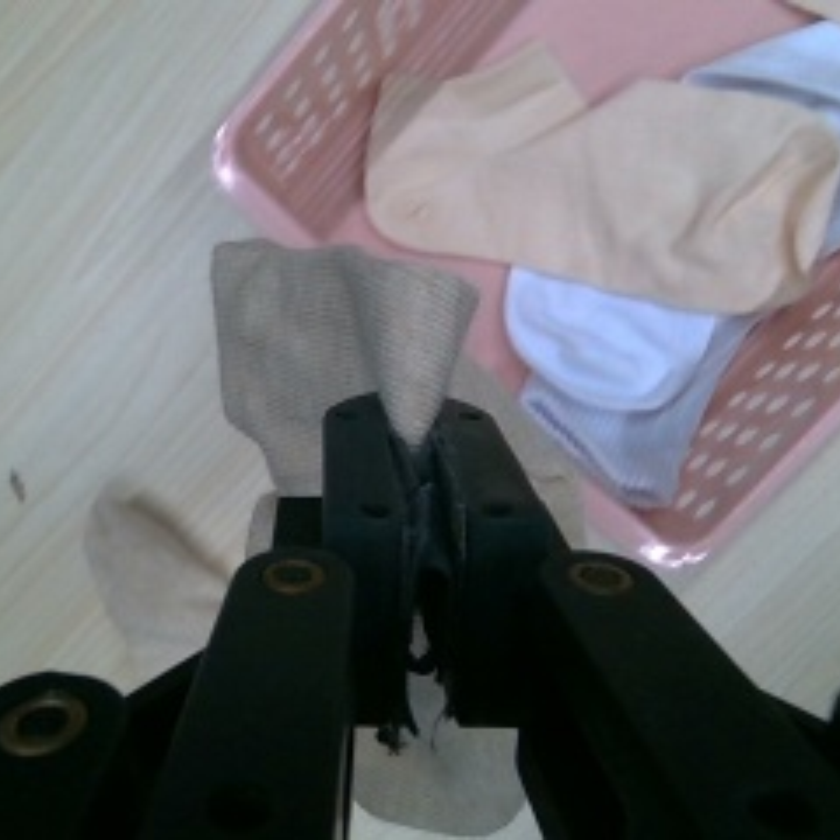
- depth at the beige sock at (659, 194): 29.4 centimetres
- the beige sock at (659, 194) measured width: 7.2 centimetres
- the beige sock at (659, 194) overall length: 17.5 centimetres
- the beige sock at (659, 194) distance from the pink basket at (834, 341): 8.3 centimetres
